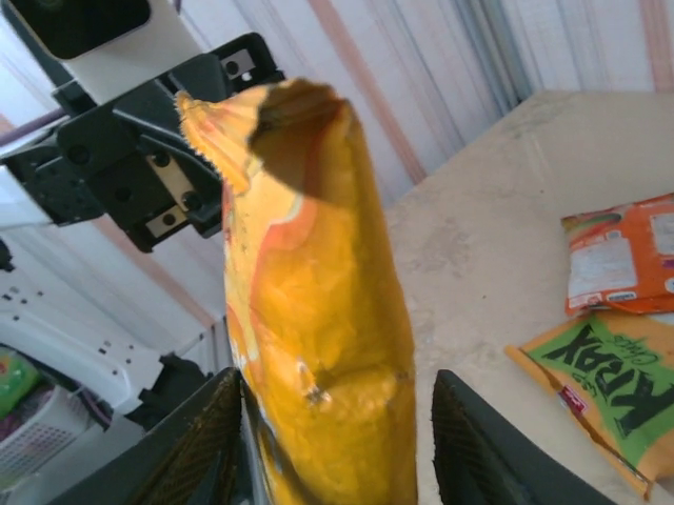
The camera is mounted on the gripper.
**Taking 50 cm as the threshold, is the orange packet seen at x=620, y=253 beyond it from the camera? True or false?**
False

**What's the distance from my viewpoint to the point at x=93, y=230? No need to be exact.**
72 cm

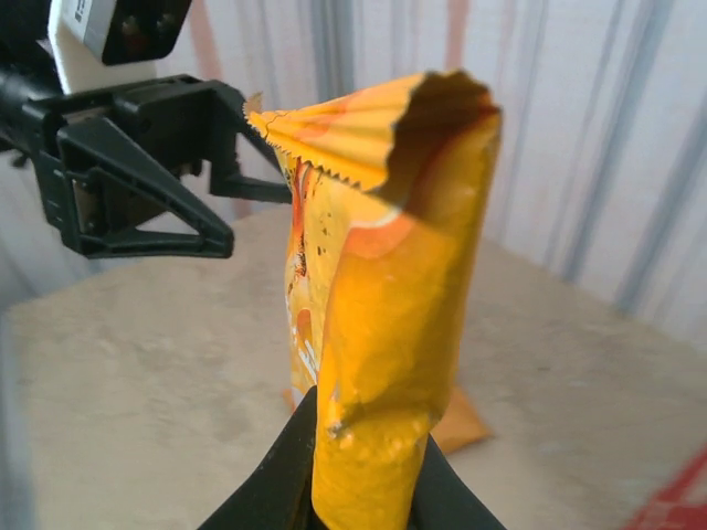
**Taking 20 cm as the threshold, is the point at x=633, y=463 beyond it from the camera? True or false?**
True

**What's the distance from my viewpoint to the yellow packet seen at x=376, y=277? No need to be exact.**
5 cm

